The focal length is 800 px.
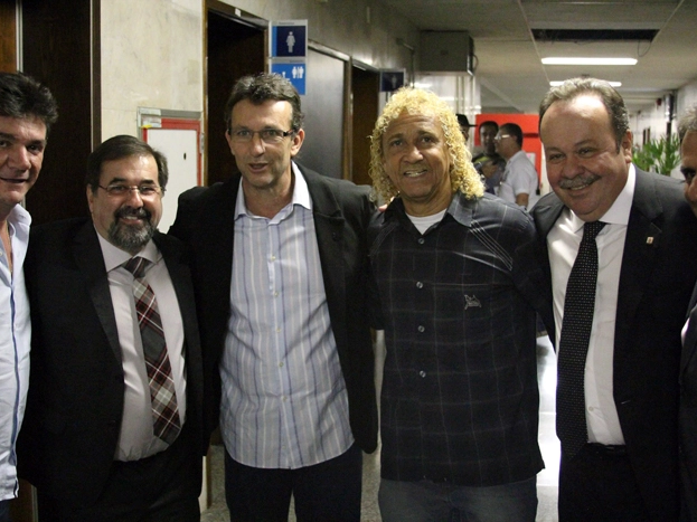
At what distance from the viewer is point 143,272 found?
7.47ft

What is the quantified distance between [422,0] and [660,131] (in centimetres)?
1559

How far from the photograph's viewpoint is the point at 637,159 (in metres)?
10.1

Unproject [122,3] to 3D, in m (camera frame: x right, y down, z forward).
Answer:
(-0.83, -0.95, 2.99)

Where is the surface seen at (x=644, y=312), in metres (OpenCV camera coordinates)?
(0.72, 0.13, 1.94)

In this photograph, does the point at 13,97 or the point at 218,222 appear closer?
the point at 13,97

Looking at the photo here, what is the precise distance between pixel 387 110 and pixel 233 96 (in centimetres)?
48

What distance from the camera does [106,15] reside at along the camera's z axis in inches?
114

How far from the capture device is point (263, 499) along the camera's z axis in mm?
2384

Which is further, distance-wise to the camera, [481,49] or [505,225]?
[481,49]

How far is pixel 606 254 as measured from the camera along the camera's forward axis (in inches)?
80.5

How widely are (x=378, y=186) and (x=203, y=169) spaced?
150 centimetres

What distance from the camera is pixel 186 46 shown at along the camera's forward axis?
344cm

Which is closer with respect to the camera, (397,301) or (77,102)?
(397,301)

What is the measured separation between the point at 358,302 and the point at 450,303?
1.19ft

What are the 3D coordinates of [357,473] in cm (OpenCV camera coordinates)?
(3, 65, 246)

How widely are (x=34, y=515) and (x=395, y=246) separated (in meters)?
1.72

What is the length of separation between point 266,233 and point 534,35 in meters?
8.63

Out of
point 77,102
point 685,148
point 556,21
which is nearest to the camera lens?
point 685,148

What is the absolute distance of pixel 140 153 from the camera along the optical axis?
90.0 inches

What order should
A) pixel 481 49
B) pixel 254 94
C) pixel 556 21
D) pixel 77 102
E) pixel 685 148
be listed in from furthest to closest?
pixel 481 49 > pixel 556 21 > pixel 77 102 > pixel 254 94 > pixel 685 148

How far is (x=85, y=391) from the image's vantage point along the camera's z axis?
6.89 feet

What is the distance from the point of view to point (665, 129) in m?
20.5
